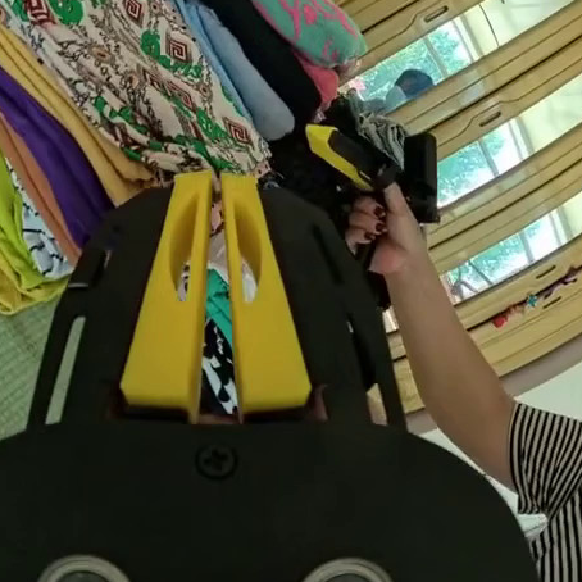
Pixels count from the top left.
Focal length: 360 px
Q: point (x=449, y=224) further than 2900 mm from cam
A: No.
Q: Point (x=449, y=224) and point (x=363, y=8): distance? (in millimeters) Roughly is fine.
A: About 923 mm.
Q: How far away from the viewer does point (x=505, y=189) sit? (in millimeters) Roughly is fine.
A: About 1353 mm.
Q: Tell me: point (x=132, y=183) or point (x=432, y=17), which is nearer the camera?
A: Point (x=132, y=183).
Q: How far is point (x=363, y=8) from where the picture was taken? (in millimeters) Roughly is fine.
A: About 1054 mm.
